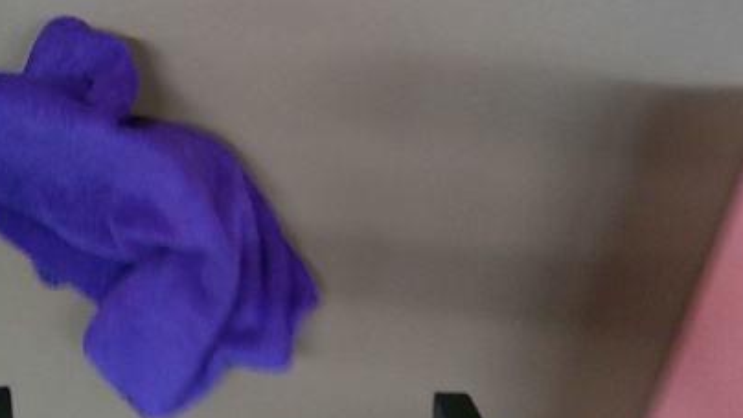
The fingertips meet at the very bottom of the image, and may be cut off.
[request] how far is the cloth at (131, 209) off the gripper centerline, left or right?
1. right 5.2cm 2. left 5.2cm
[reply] 2
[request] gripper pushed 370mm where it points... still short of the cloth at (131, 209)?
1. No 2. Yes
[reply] 1
